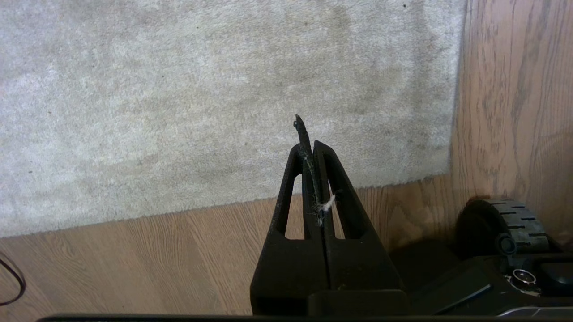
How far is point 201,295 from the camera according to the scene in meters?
0.655

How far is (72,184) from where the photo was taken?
532 millimetres

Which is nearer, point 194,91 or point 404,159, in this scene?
point 194,91

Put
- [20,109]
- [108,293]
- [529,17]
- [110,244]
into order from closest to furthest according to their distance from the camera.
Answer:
[529,17]
[20,109]
[110,244]
[108,293]

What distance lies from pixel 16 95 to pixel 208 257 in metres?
0.430

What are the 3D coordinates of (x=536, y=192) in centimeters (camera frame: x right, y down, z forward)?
(45.7, 4.7, 52.7)

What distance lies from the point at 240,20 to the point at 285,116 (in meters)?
0.152

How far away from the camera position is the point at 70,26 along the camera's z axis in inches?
16.31

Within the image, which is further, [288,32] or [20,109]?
[20,109]

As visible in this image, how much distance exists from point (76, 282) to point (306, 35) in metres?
0.711

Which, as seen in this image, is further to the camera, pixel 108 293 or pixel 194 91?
pixel 108 293

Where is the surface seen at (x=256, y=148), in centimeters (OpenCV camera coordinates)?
(-5.1, -2.9, 49.0)

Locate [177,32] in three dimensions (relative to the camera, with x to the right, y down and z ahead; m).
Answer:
(-0.156, -0.192, 0.415)

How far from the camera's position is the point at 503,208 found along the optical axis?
45.2 centimetres

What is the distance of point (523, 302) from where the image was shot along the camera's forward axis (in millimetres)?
310

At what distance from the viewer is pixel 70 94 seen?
457 mm

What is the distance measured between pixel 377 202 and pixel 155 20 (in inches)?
18.45

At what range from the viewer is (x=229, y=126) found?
18.65 inches

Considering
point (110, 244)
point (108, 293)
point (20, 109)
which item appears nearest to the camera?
point (20, 109)

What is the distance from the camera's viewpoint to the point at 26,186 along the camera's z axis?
0.536 metres

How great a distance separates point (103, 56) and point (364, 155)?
434mm

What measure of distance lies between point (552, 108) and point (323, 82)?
0.373 m

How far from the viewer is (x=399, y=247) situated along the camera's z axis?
58.5 cm
